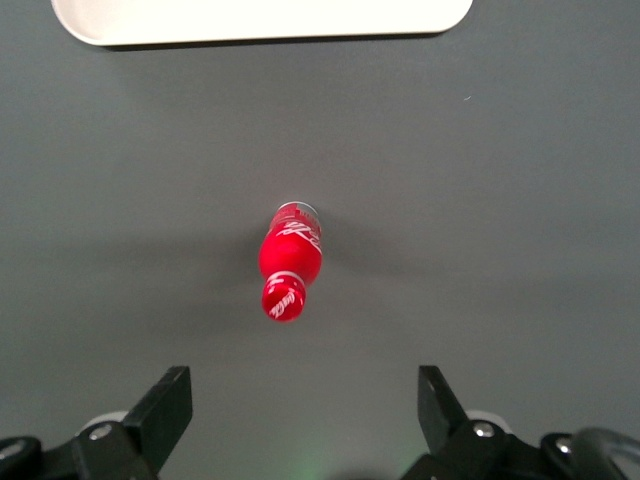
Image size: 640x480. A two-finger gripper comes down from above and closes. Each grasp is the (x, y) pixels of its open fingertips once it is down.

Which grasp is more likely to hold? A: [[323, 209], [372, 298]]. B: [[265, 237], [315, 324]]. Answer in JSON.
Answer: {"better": "B", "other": "misses"}

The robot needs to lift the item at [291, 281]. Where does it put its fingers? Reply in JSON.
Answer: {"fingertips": [[252, 269], [320, 277]]}

